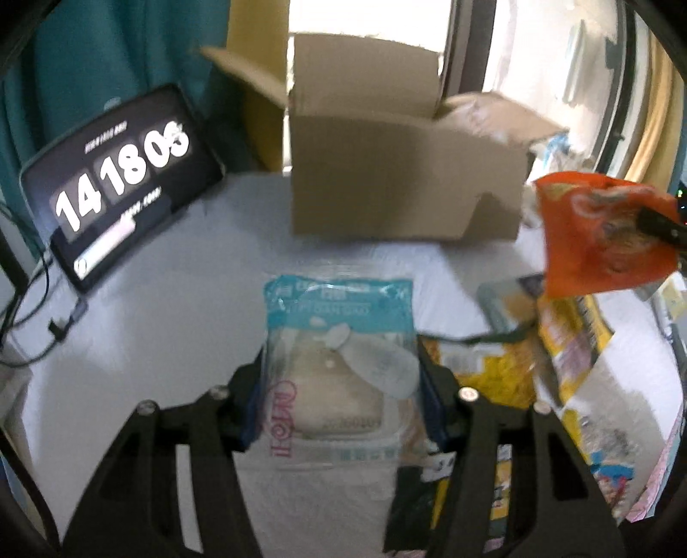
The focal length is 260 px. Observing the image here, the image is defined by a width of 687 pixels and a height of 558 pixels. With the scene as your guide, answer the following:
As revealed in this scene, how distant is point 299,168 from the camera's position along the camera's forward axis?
196mm

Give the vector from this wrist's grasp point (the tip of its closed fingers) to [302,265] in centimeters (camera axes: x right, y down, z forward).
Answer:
(-3.6, -4.7, 11.4)

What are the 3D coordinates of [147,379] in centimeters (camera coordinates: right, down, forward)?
(-14.6, 7.7, 14.8)

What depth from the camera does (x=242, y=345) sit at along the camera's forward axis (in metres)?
0.18

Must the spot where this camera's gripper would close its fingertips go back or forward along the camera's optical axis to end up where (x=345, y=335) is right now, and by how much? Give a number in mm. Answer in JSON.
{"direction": "back", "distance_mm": 25}

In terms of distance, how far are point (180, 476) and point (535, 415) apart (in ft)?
0.62

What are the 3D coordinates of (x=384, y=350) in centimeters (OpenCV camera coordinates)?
(1.7, 2.9, 10.3)

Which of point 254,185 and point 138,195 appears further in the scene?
point 254,185

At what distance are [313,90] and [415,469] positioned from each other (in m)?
0.48

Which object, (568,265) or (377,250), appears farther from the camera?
(377,250)

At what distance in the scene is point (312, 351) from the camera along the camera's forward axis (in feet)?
0.33

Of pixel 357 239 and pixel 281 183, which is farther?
pixel 281 183

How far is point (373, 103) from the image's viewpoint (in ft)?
1.22

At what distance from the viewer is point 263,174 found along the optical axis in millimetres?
362

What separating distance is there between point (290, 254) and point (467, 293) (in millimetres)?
178

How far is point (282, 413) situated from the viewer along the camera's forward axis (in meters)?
0.08

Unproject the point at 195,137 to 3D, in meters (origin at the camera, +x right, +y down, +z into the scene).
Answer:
(-0.192, -0.184, 0.271)

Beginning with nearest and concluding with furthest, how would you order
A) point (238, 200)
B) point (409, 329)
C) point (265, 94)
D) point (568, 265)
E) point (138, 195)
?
point (409, 329), point (568, 265), point (265, 94), point (138, 195), point (238, 200)

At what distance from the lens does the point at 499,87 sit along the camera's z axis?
4.683 feet

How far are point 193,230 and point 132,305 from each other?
11.5cm

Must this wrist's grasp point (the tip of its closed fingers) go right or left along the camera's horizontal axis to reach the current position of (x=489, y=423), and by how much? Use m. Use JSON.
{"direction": "right", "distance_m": 0.043}

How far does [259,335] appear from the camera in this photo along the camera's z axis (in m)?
0.19

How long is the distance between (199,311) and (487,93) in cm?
56.1

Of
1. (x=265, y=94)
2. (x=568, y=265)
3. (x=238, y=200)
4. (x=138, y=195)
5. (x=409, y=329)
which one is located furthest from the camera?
(x=238, y=200)

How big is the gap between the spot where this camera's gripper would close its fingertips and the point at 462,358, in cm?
10.6

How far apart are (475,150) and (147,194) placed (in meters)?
0.36

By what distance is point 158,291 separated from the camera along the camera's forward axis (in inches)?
8.01
